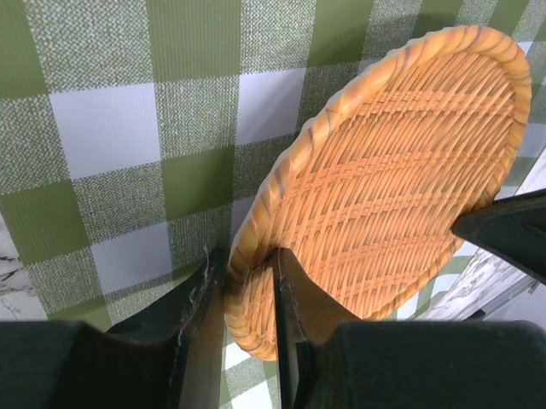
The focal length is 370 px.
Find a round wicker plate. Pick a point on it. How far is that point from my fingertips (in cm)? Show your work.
Where the fingertips would meet: pixel (254, 255), depth ≈ 14.9 cm
Round wicker plate: pixel (397, 161), depth ≈ 16.7 cm
Forward = object depth - fingertip depth = 16.7 - 14.9 = 1.8 cm
Right of the fingertips ≈ 6.4 cm
Down from the fingertips ≈ -4.0 cm
Straight-line distance = √(forward² + right² + down²) = √(1.8² + 6.4² + (-4.0)²) = 7.8 cm
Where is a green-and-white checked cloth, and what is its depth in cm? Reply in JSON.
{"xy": [136, 102], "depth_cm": 10.0}
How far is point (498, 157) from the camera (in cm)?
20.5
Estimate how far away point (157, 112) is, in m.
0.105
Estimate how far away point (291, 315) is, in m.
0.082
